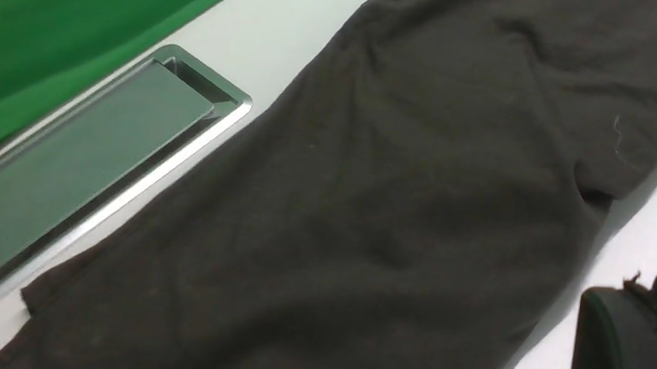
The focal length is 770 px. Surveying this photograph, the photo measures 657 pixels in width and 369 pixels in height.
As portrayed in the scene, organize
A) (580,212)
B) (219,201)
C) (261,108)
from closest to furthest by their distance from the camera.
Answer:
(580,212) → (219,201) → (261,108)

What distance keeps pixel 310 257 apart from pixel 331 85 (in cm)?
13.7

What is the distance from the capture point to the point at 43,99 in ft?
1.894

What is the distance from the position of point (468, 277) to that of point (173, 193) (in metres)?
0.196

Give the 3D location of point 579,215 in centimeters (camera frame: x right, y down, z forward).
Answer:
(13.8, 1.7, 42.3)

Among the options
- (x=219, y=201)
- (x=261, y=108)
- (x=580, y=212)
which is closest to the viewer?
(x=580, y=212)

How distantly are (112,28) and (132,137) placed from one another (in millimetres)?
97

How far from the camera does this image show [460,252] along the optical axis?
42.4 cm

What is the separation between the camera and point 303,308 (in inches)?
16.77

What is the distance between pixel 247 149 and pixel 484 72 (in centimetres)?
16.3

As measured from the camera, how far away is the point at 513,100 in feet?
1.582

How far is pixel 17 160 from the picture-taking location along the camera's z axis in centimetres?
55.9

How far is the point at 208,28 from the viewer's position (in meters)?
0.615

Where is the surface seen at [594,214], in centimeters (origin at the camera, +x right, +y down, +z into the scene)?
(14.6, 1.6, 42.2)

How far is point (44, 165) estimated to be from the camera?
1.801 feet

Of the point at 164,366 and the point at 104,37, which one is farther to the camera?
the point at 104,37

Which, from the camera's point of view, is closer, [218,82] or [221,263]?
[221,263]

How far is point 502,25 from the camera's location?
20.42 inches

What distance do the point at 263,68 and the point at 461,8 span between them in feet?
0.492

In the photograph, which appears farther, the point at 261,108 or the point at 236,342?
the point at 261,108

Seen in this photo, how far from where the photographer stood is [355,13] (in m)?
0.572

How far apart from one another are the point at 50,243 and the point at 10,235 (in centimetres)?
3.2

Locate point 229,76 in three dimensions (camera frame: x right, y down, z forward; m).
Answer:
(-0.073, -0.080, 0.572)
